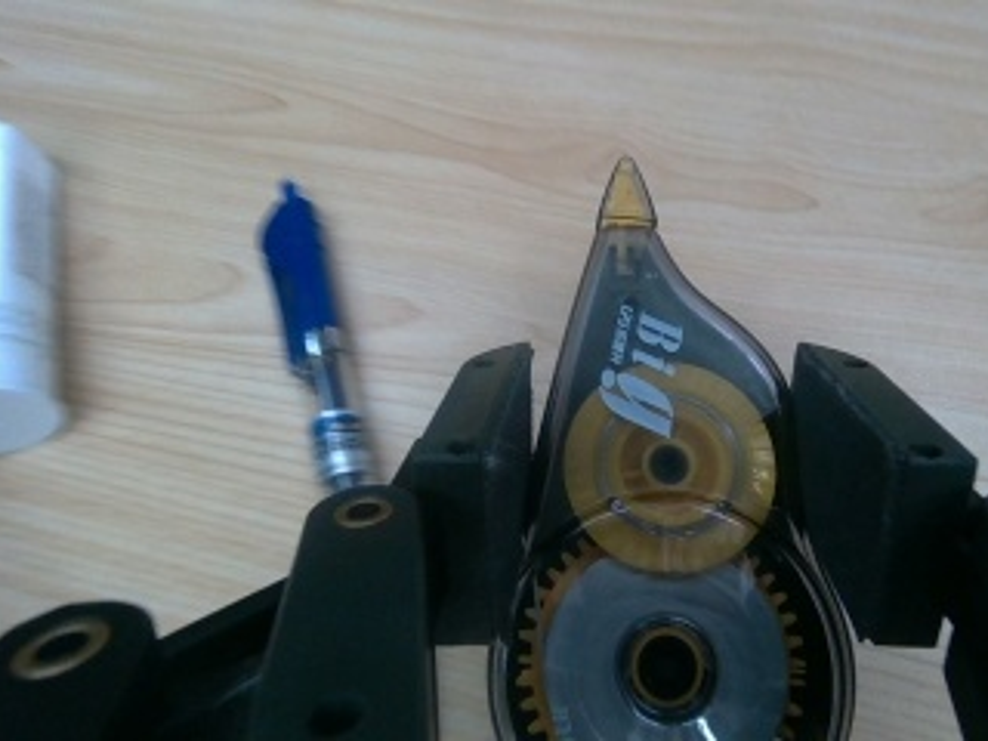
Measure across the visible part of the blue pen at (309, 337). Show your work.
Actual span ~ 1.4 cm
Opposite edges: (284, 343), (341, 331)
Span in pixels = sqrt((341 - 284)**2 + (343 - 331)**2) = 58 px
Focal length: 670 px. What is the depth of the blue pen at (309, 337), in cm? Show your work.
Depth = focal length * actual span / span in pixels = 670 * 1.4 / 58 = 16.2 cm
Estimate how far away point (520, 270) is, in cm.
17.8
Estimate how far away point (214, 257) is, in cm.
18.1
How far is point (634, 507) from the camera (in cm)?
8.6
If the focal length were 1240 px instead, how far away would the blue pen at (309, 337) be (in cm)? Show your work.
Depth = focal length * actual span / span in pixels = 1240 * 1.4 / 58 = 29.9 cm
